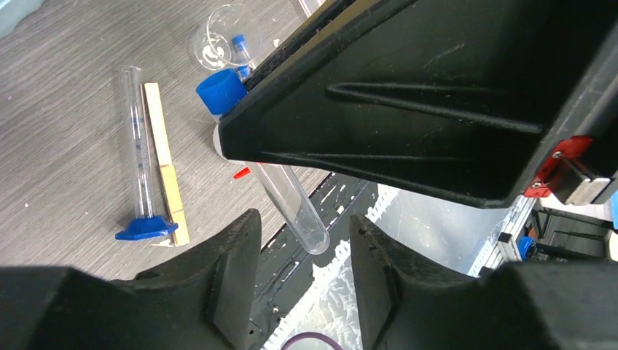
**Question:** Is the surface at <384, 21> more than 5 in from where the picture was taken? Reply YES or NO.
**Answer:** NO

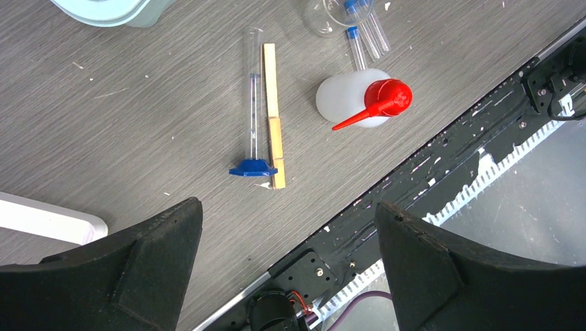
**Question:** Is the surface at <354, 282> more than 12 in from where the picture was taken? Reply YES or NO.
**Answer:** YES

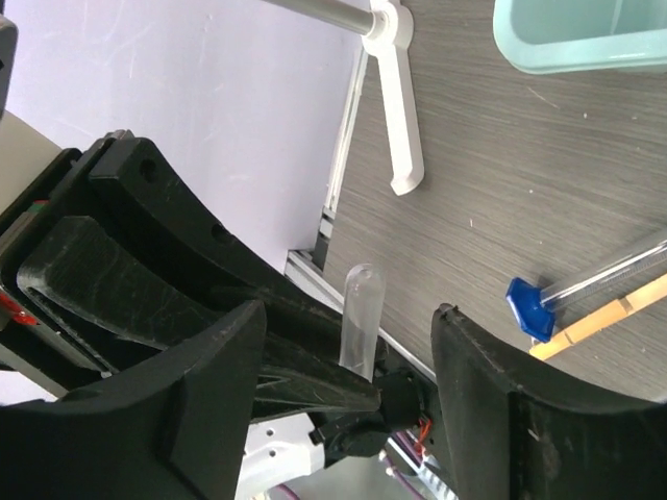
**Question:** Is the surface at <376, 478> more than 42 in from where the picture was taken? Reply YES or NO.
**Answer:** NO

